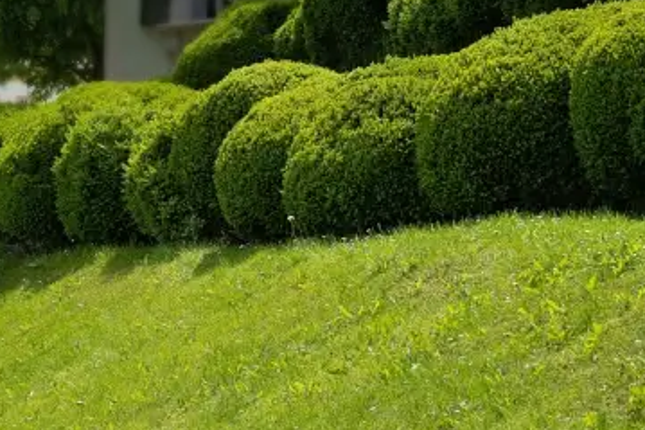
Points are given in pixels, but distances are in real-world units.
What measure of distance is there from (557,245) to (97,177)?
782cm

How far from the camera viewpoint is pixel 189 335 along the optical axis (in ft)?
36.3

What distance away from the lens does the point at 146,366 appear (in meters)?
11.0

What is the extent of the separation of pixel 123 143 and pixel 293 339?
21.4 ft

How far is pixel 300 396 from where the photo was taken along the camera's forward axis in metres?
8.73

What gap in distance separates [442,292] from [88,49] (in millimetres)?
29925

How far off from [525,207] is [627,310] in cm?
344

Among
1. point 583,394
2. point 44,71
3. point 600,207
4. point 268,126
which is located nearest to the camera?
point 583,394

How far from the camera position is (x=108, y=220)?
1584cm

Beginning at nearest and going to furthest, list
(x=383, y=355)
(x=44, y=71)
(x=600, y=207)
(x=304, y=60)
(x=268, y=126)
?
1. (x=383, y=355)
2. (x=600, y=207)
3. (x=268, y=126)
4. (x=304, y=60)
5. (x=44, y=71)

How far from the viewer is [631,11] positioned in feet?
33.4

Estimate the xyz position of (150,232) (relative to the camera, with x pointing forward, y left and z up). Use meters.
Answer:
(14.89, 1.48, -0.15)

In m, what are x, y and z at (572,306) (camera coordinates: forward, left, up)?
(7.82, -1.12, -0.41)

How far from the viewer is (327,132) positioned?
12.2m

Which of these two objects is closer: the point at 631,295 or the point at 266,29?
the point at 631,295

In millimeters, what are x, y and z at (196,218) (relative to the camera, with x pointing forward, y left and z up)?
(14107, 1023, -29)

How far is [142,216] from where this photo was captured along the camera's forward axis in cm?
1483

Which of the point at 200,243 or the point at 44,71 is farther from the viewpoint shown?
the point at 44,71

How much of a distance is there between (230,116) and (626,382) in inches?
308

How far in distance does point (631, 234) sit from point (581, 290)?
0.74 meters

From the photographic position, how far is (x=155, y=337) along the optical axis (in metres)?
11.6

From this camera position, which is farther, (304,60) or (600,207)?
(304,60)

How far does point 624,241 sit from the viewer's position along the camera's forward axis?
836 centimetres
